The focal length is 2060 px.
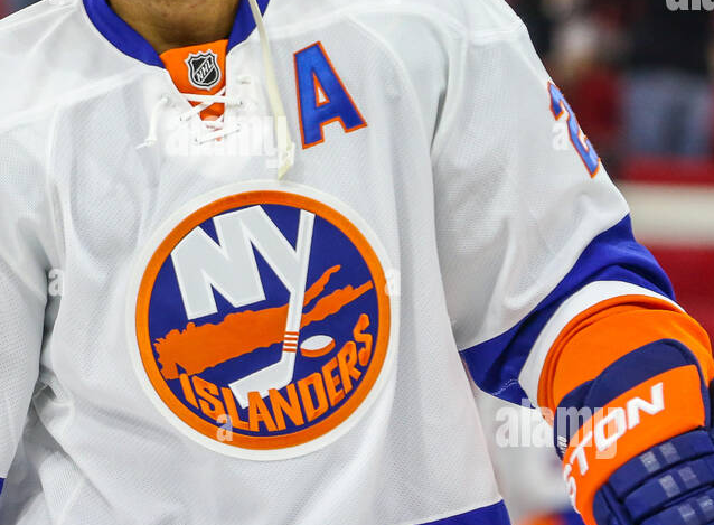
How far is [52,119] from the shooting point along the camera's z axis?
6.93 ft

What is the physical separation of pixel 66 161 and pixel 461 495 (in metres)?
0.54

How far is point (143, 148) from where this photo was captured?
2111 millimetres

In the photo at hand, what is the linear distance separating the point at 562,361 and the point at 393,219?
225 millimetres

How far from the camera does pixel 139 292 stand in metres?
2.08

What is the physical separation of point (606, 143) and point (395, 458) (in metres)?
3.53

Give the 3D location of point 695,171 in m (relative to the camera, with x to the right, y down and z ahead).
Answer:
(0.91, -0.25, 5.63)

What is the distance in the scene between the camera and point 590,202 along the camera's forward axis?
2207 mm

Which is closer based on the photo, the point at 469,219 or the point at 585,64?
the point at 469,219

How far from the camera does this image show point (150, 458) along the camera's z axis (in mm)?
2110

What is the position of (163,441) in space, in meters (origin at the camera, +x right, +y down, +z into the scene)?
(-0.20, 0.18, 2.10)

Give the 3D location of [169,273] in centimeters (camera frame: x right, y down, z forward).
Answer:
(-19, 1, 209)

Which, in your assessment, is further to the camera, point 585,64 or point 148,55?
point 585,64

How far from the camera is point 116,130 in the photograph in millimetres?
2120

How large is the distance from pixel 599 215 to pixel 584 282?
8 cm

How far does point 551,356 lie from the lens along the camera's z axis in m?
2.15

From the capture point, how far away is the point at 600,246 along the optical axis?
7.20 ft

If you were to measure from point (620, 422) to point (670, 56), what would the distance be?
380 cm

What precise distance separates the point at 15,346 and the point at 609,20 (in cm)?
372

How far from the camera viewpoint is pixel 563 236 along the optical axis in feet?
7.17

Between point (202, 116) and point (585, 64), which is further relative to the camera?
point (585, 64)
